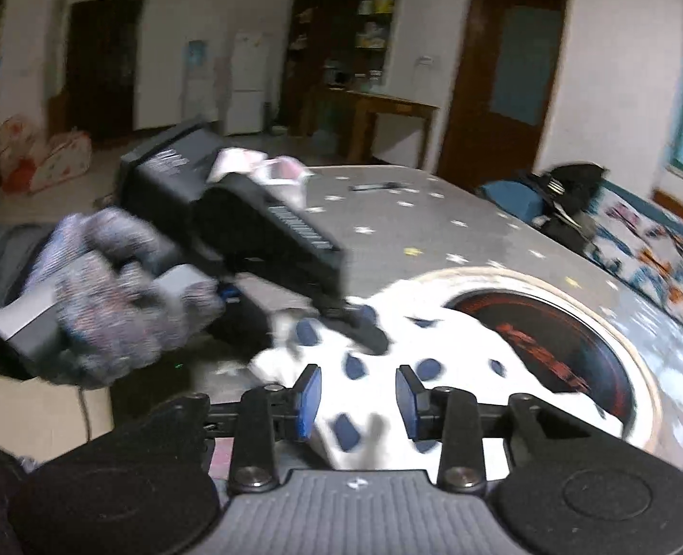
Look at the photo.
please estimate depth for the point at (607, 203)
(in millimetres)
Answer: 1497mm
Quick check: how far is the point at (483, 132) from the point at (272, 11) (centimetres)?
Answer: 362.8cm
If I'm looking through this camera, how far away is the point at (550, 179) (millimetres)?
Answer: 1501mm
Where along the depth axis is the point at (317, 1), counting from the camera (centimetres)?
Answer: 359.3cm
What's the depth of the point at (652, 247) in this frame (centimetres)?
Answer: 126.5cm
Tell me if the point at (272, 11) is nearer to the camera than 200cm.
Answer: no
